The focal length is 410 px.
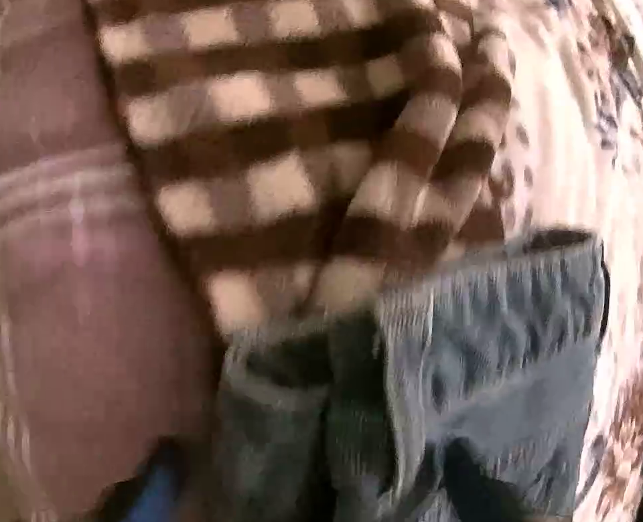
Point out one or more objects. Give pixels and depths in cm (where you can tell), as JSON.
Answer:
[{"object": "pink pillow", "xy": [61, 291]}, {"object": "checked blanket", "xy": [268, 97], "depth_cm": 11.5}, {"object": "pants", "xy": [456, 411]}]

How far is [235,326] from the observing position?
10.9 centimetres

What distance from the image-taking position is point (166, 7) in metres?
0.103

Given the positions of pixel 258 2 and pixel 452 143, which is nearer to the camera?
pixel 258 2

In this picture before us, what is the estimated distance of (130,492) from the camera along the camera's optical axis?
2.74 inches

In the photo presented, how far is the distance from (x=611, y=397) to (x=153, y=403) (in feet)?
0.967

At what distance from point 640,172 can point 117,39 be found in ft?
1.330

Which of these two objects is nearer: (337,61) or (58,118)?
(58,118)

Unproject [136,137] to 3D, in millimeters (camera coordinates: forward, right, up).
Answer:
(101, -50, 36)

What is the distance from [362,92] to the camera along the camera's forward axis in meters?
0.134

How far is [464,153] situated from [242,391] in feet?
0.371

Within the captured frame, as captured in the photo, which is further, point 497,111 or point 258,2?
point 497,111

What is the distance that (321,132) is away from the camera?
125 mm

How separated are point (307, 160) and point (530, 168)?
12.3 centimetres

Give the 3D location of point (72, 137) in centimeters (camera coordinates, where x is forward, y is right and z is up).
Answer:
(9.7, -6.9, 3.8)

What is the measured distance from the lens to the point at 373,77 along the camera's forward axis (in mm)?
136

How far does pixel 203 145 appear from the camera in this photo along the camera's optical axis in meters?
0.107

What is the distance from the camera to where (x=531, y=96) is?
19.1 cm
